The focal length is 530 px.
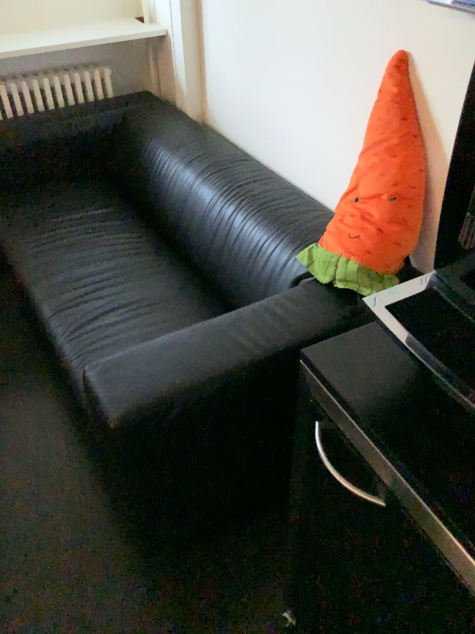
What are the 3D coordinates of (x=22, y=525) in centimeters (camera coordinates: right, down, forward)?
(-62, 62, 151)

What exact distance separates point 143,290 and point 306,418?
949 mm

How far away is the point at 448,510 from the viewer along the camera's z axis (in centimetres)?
56

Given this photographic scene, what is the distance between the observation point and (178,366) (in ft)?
3.56

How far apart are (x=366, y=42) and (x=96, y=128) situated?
4.45 feet

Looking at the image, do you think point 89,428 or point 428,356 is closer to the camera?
point 428,356

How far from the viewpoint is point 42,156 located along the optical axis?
7.20 ft

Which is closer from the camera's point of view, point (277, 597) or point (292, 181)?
point (277, 597)

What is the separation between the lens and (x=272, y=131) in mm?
1783

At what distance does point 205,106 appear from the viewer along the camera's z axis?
223 centimetres

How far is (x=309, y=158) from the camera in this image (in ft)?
5.33

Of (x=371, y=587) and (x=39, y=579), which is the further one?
(x=39, y=579)

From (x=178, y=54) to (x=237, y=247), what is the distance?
117 centimetres

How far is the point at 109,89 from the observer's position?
2.57 m

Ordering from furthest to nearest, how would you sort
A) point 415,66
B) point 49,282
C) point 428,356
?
point 49,282
point 415,66
point 428,356

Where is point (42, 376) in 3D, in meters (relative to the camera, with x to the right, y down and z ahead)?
(-0.72, 0.24, 1.94)

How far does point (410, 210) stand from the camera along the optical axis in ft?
3.91

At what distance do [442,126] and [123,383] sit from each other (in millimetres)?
861

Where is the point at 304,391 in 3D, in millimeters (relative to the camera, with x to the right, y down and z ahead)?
(118, 141, 915)

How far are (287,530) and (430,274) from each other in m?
1.03

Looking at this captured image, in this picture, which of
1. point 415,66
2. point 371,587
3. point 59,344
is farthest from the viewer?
point 59,344

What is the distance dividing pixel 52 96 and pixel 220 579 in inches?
83.7

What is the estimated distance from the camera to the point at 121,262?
1816 mm
